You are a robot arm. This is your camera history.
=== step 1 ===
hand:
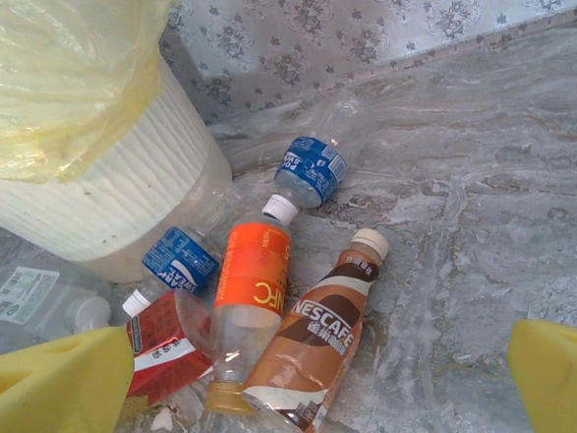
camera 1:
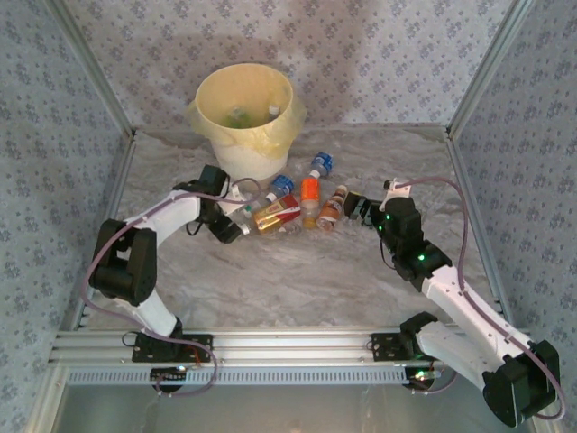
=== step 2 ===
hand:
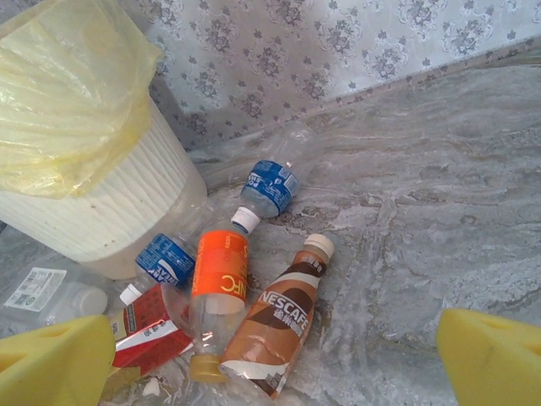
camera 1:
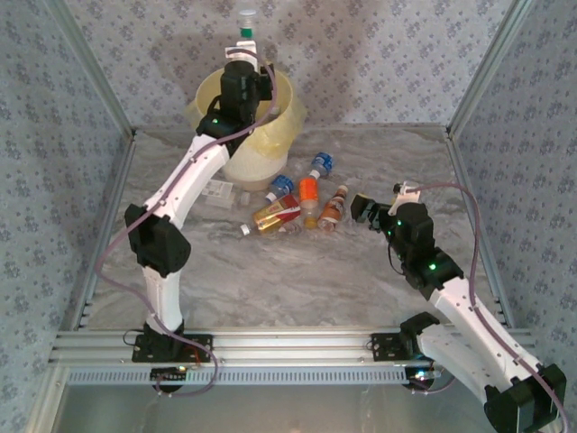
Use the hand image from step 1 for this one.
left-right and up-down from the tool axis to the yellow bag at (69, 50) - 17.1 cm to the left, then 5.2 cm up.
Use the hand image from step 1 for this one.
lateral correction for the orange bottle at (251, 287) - 5.3 cm to the left.
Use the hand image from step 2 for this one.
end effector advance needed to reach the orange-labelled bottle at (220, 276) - 20.7 cm.
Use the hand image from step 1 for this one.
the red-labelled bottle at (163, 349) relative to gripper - 11.9 cm to the left, then 16.0 cm down, then 14.7 cm forward.
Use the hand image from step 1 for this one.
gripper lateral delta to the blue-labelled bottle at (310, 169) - 0.6 cm to the left.
